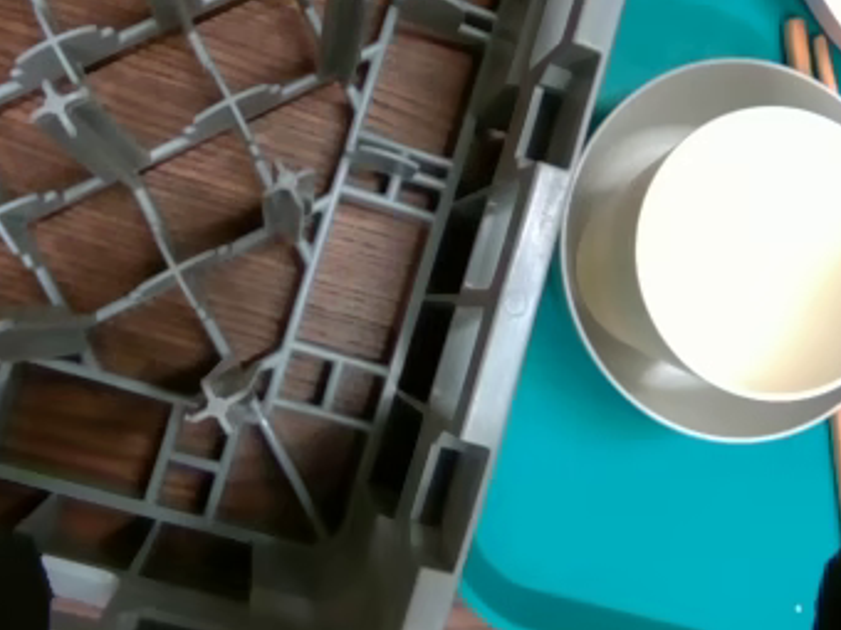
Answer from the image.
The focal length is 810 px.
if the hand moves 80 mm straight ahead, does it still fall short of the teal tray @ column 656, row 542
yes
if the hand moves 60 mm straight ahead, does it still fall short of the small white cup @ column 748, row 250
yes
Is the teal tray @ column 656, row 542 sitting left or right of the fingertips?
right
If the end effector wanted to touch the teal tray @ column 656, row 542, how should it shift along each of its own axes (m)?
right: 0.081 m, down: 0.137 m, forward: 0.152 m
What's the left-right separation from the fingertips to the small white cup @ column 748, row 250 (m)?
right: 0.082 m
